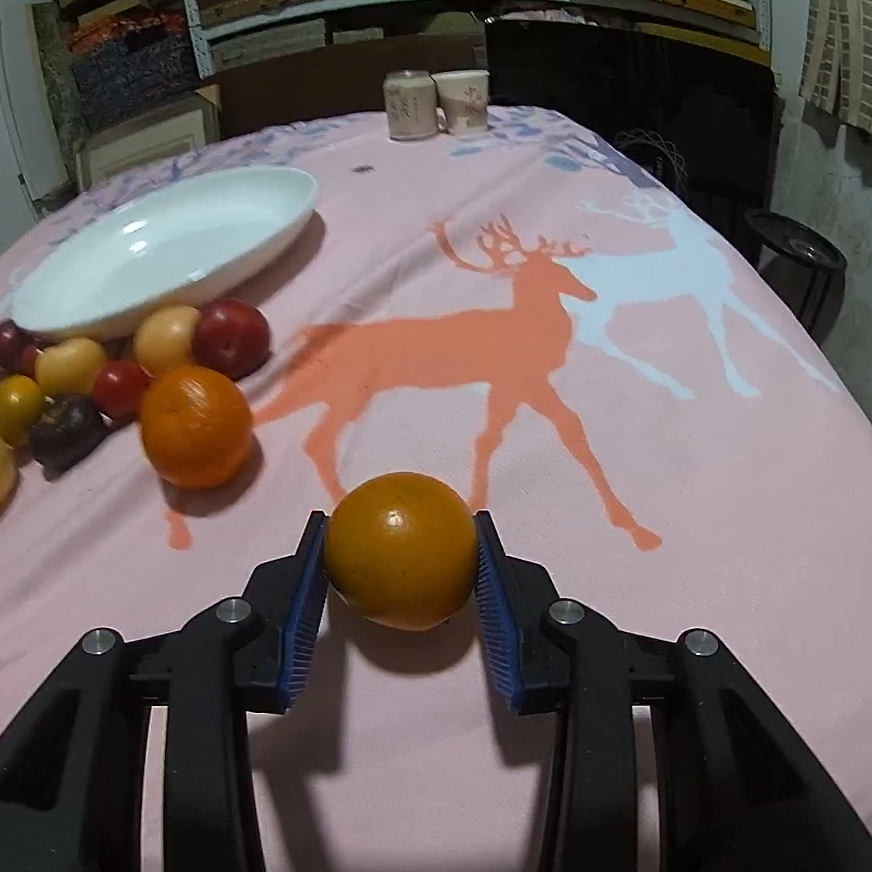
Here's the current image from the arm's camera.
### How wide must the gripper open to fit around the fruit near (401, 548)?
1.4 inches.

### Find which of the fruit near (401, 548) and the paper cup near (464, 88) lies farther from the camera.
The paper cup.

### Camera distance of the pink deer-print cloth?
8.7 inches.

